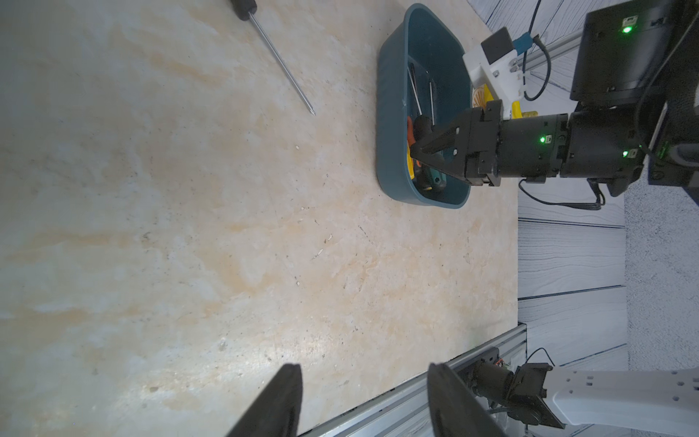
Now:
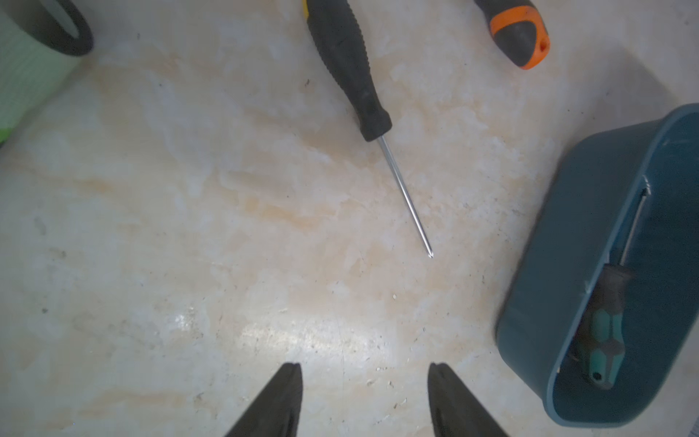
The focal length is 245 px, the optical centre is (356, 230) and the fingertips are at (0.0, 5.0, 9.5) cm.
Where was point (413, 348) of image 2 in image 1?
[324, 191]
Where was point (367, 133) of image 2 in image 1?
[240, 13]
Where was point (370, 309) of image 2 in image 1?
[281, 157]
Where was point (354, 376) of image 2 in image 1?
[284, 215]
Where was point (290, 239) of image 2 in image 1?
[200, 92]
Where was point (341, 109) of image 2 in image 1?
out of view
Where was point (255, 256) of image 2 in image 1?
[171, 105]
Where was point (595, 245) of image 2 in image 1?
[400, 92]
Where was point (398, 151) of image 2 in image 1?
[268, 34]
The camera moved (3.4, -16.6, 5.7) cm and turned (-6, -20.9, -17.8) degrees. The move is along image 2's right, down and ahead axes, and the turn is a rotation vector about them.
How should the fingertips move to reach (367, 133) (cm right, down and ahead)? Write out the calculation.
In image 1: (240, 13)
Lens distortion: small, but non-square pixels can throw off triangulation
Depth ~ 15.8 cm
Right of the camera ~ 0.7 cm
Down from the camera ~ -5.9 cm
Offset = (right, down, depth) - fingertips = (0.7, -5.9, 15.8) - (0.0, 5.0, 9.5) = (0.7, -10.9, 6.3) cm
Between the fingers? no
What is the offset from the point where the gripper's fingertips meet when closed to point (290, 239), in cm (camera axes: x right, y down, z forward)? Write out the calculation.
In image 1: (200, 92)
Lens distortion: small
Without the rotation = (200, 92) rotated by (6, 20.9, 17.8) degrees = (346, 49)
Shift in y = 49 - 239 = -190 px
Pixels from centre = 49 - 230 = -181 px
Depth = (focal length * move down - pixels from centre * move ahead) / shift = (245 * (-16.6) - (-181) * 5.7) / (-190) = (-4067 - (-1031.7)) / (-190) = -3035.3 / (-190) = 16.0 cm
Right of the camera = (x - centre x) * depth / focal length = (290 - 356) * 16.0 / 245 = -4.3 cm
Down from the camera = (y - centre y) * depth / focal length = (239 - 230) * 16.0 / 245 = 0.6 cm
Offset = (right, down, depth) - fingertips = (-4.3, 0.6, 16.0) - (0.0, 5.0, 9.5) = (-4.3, -4.4, 6.5) cm
Between the fingers? no
